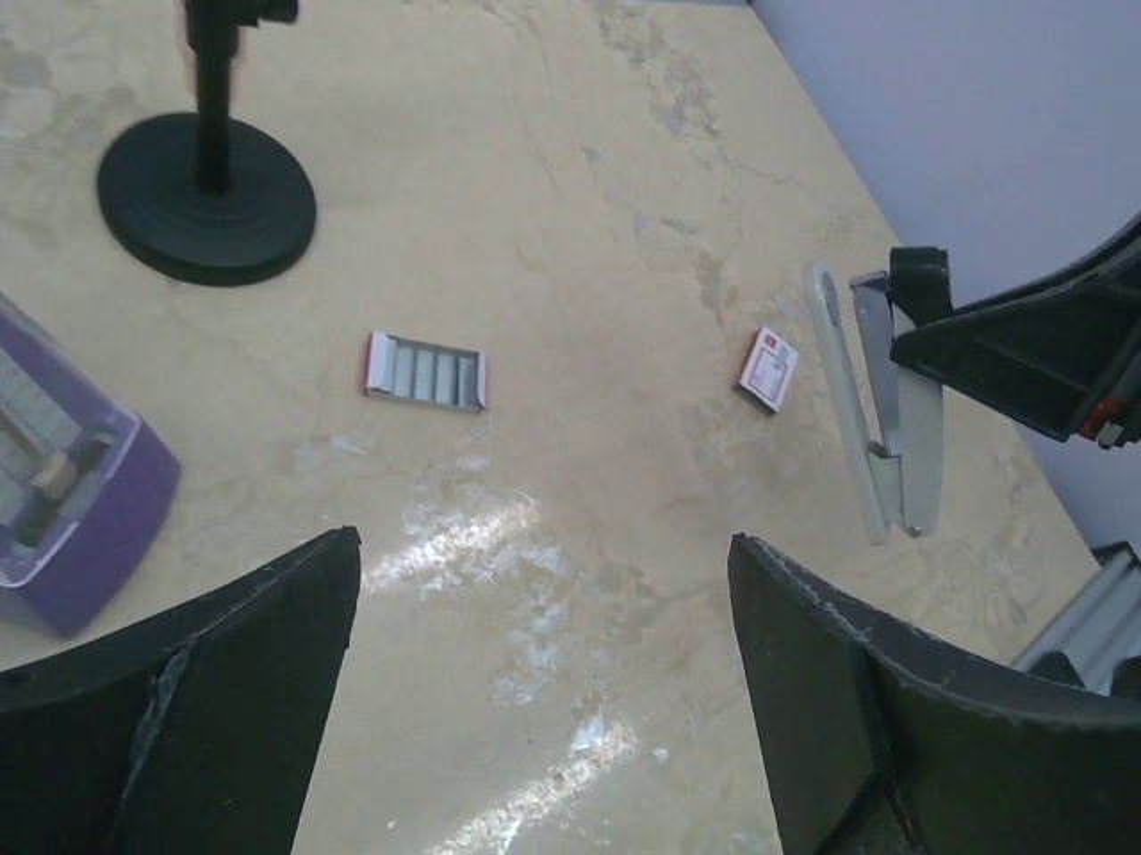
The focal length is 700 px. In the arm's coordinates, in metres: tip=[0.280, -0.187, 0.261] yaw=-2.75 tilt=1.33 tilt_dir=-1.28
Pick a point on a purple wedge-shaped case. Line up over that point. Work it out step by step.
Purple wedge-shaped case: pixel (73, 538)
Where the gripper would land: (373, 685)
Offset right in the picture ≈ -0.129 m
Offset up in the picture ≈ 0.039 m
Picture right, in the arm's axes = (cos(yaw), sin(yaw)) = (cos(-2.75), sin(-2.75)) = (-0.924, -0.382)
Picture up, in the arm's axes = (-sin(yaw), cos(yaw)) = (0.382, -0.924)
Move = offset right × picture right + offset up × picture up = -0.129 × (-0.924, -0.382) + 0.039 × (0.382, -0.924) = (0.134, 0.013) m
New position = tip + move = (0.280, -0.187) + (0.134, 0.013) = (0.414, -0.174) m
Distance to move = √(0.134² + 0.013²) = 0.135 m
Already lined up (within 0.02 m)? 0.135 ≥ 0.02, so no
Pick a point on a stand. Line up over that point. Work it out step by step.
Stand: pixel (207, 200)
Where the gripper would land: (373, 685)
Offset right in the picture ≈ -0.130 m
Offset up in the picture ≈ 0.252 m
Picture right, in the arm's axes = (cos(yaw), sin(yaw)) = (cos(-2.75), sin(-2.75)) = (-0.924, -0.382)
Picture up, in the arm's axes = (-sin(yaw), cos(yaw)) = (0.382, -0.924)
Move = offset right × picture right + offset up × picture up = -0.130 × (-0.924, -0.382) + 0.252 × (0.382, -0.924) = (0.216, -0.183) m
New position = tip + move = (0.280, -0.187) + (0.216, -0.183) = (0.496, -0.370) m
Distance to move = √(0.216² + (-0.183)²) = 0.283 m
Already lined up (within 0.02 m)? 0.283 ≥ 0.02, so no
